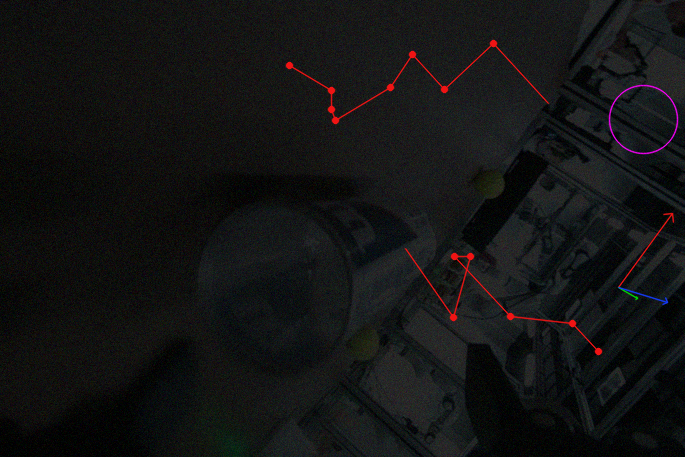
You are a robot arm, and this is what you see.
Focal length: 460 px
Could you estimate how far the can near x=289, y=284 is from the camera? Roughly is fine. approx. 248 millimeters
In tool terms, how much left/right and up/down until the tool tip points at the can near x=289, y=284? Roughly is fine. 29 millimeters left / 6 millimeters up
